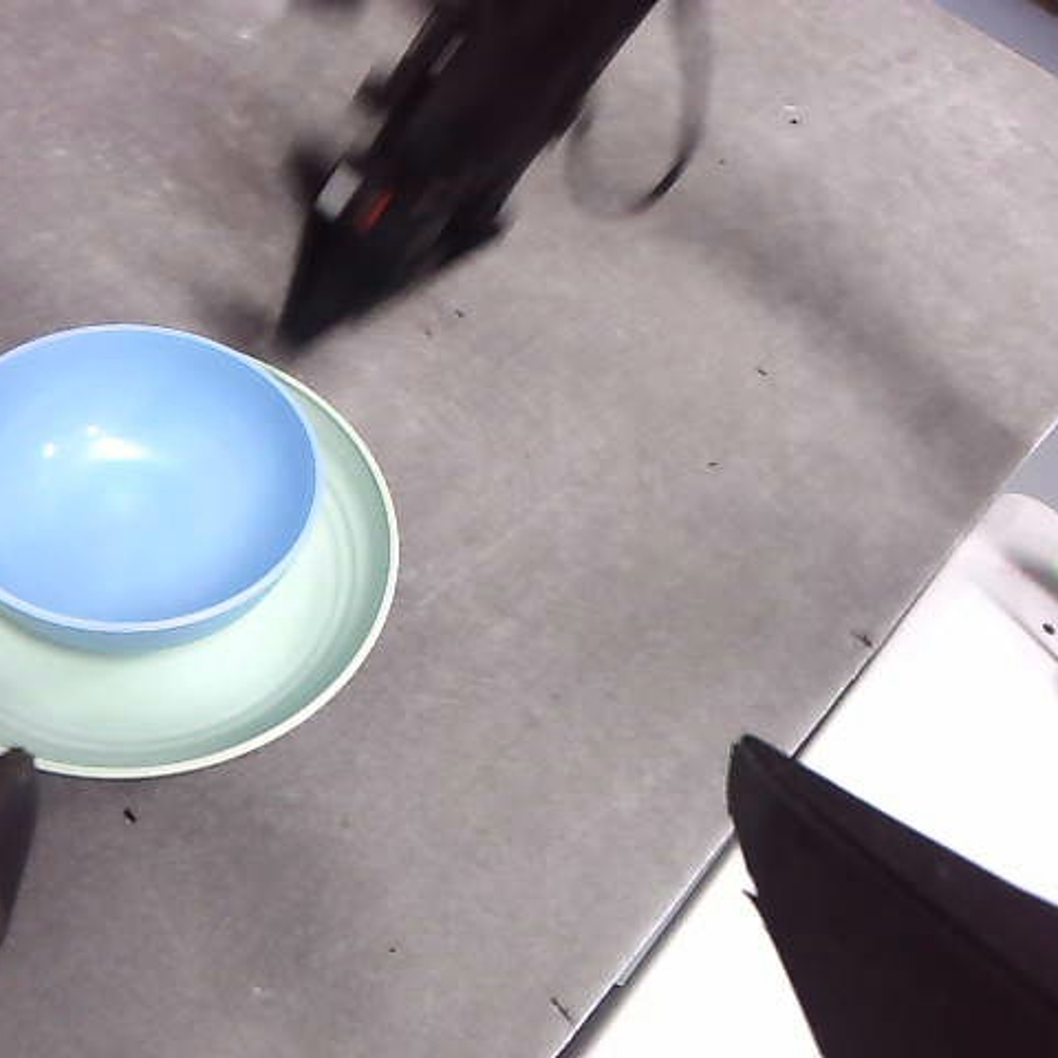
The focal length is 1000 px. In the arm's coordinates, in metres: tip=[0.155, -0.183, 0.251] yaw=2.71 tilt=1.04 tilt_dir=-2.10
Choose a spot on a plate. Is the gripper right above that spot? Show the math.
Plate: pixel (329, 598)
Where the gripper would land: below the picture
Offset right in the picture ≈ 0.008 m
Offset up in the picture ≈ 0.162 m
Picture right, in the arm's axes = (cos(yaw), sin(yaw)) = (cos(2.71), sin(2.71)) = (-0.908, 0.418)
Picture up, in the arm's axes = (-sin(yaw), cos(yaw)) = (-0.418, -0.908)
Move = offset right × picture right + offset up × picture up = 0.008 × (-0.908, 0.418) + 0.162 × (-0.418, -0.908) = (-0.075, -0.144) m
Goal = tip + move = (0.155, -0.183) + (-0.075, -0.144) = (0.080, -0.327) m
Distance to move = √((-0.075)² + (-0.144)²) = 0.162 m
Lined up (within 0.02 m)? 0.162 ≥ 0.02, so no
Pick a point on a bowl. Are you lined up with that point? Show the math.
Bowl: pixel (117, 472)
Where the gripper would land: below the picture
Offset right in the picture ≈ -0.078 m
Offset up in the picture ≈ 0.213 m
Picture right, in the arm's axes = (cos(yaw), sin(yaw)) = (cos(2.71), sin(2.71)) = (-0.908, 0.418)
Picture up, in the arm's axes = (-sin(yaw), cos(yaw)) = (-0.418, -0.908)
Move = offset right × picture right + offset up × picture up = -0.078 × (-0.908, 0.418) + 0.213 × (-0.418, -0.908) = (-0.018, -0.226) m
Goal = tip + move = (0.155, -0.183) + (-0.018, -0.226) = (0.137, -0.409) m
Distance to move = √((-0.018)² + (-0.226)²) = 0.227 m
Lined up (within 0.02 m)? 0.227 ≥ 0.02, so no
